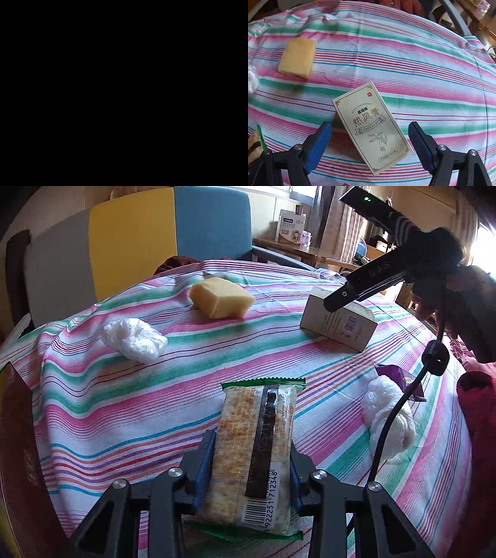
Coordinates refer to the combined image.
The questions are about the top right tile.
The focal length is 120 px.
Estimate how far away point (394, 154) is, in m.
0.110
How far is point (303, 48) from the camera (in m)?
0.160
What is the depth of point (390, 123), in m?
0.121
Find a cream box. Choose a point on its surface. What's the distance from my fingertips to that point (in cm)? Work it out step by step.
Where the fingertips would meet: pixel (370, 122), depth ≈ 12.9 cm
Cream box: pixel (372, 126), depth ≈ 11.9 cm
Forward = object depth - fingertip depth = 11.9 - 12.9 = -1.0 cm
Right of the fingertips ≈ 0.2 cm
Down from the fingertips ≈ 0.2 cm
Distance = √(forward² + right² + down²) = √((-1.0)² + 0.2² + 0.2²) = 1.0 cm
